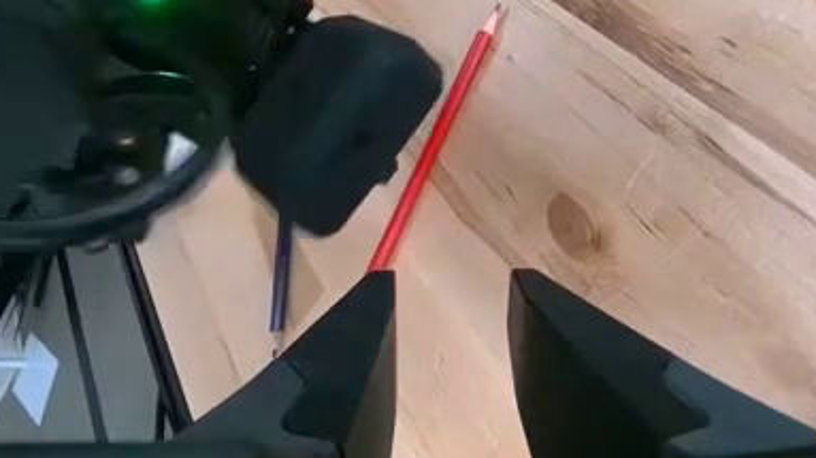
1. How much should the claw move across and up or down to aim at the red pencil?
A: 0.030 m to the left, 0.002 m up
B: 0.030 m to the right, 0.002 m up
B
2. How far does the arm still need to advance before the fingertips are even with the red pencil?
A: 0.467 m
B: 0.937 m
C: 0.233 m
C
